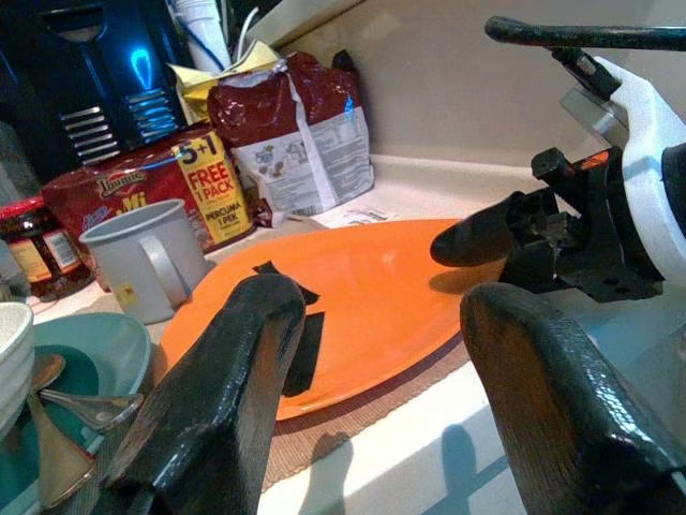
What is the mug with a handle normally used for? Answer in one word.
Drinking
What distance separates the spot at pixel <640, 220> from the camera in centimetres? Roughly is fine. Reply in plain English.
I'd estimate 15 centimetres.
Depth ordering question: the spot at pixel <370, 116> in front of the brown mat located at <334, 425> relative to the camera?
No
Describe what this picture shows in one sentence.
Two dark gripper fingers reach over a counter where another robot gripper touches an orange plate on a woven mat, with a mug, spoons, dishes, a jar and food packets nearby.
